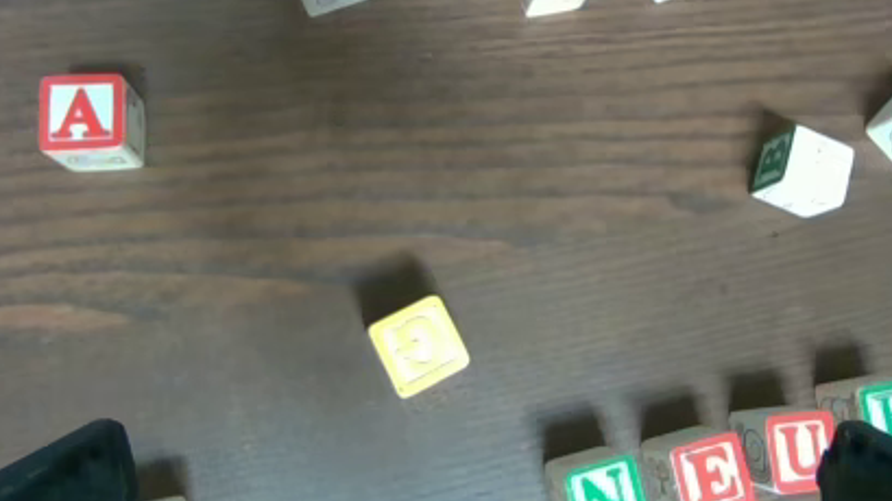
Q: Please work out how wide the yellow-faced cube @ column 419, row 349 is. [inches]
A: Around 1.2 in across.
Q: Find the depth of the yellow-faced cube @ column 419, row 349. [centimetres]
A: I'd estimate 27.0 cm.
